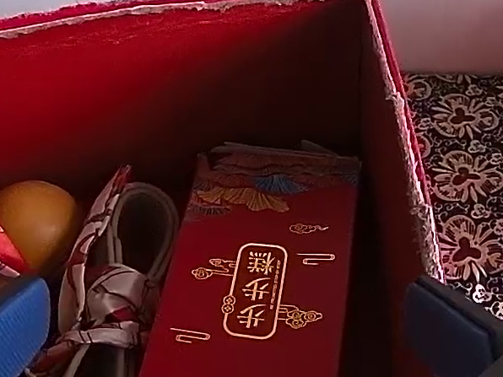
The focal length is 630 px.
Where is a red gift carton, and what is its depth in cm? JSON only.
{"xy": [255, 298], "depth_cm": 26.6}
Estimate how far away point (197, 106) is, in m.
0.31
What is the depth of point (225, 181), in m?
0.31
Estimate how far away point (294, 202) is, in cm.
29.9
